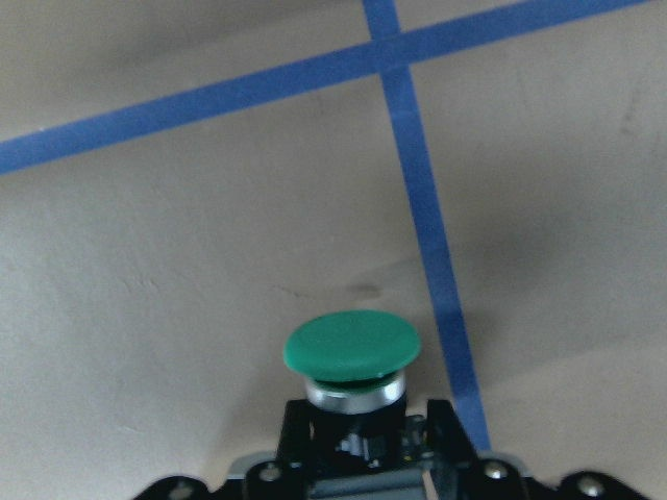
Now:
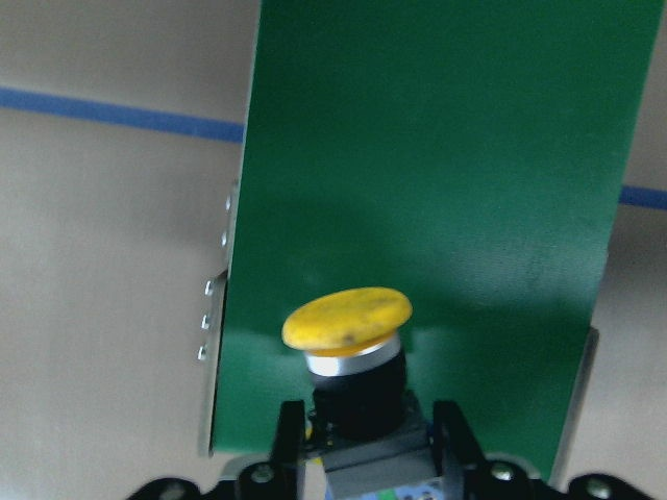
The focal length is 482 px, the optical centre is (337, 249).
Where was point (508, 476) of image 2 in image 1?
on the gripper
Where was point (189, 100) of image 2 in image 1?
out of view
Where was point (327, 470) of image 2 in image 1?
moved
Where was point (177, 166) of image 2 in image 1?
out of view
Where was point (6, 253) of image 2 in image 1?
out of view
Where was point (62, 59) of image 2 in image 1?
out of view
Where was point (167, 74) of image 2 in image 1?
out of view
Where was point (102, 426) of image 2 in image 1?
out of view
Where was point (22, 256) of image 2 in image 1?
out of view
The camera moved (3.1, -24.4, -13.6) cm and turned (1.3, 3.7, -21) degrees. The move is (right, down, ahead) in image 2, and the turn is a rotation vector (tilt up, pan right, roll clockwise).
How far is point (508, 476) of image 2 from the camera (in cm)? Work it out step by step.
Same point in image 1: it moves with the camera, so can't triangulate
Depth ≈ 10.9 cm
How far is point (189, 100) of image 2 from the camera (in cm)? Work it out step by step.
Same point in image 1: out of view, so can't triangulate
Depth ≈ 25.1 cm
